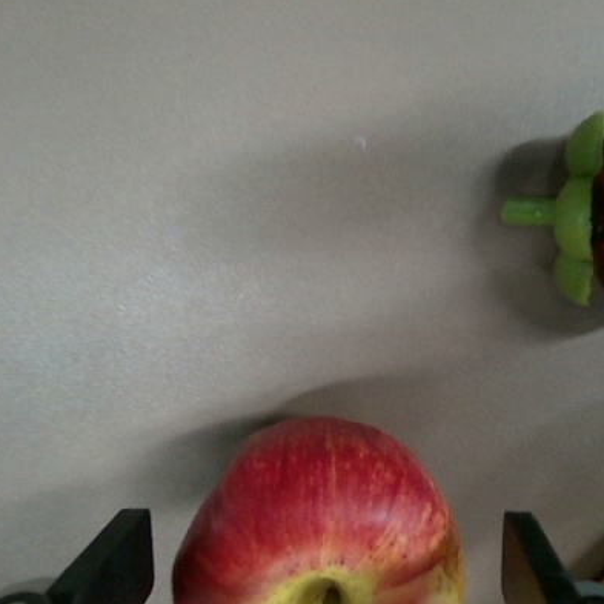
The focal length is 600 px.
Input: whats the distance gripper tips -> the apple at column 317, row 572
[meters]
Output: 0.032 meters
